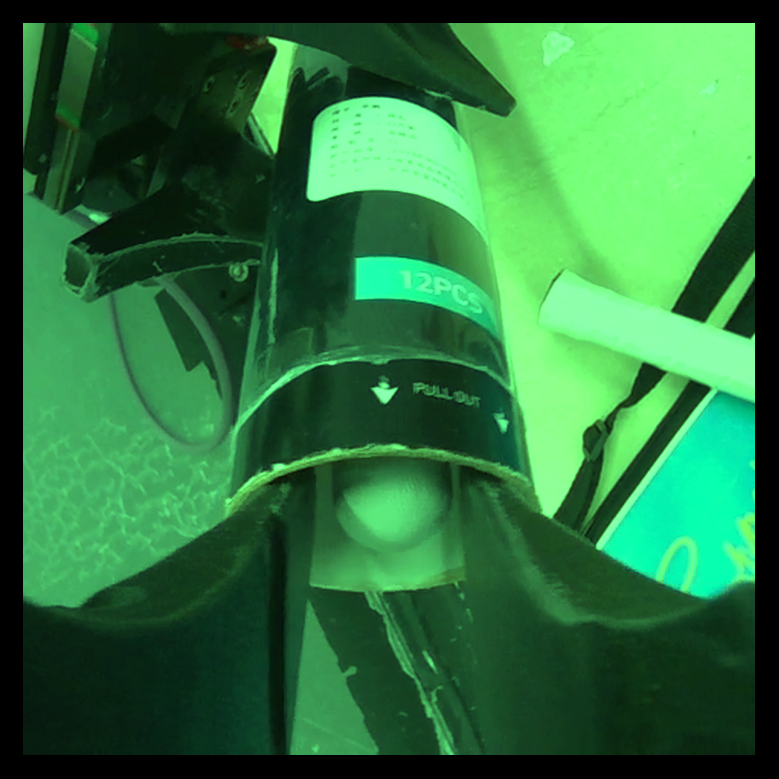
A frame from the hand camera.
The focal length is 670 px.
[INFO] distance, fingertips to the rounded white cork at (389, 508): 1.6 centimeters
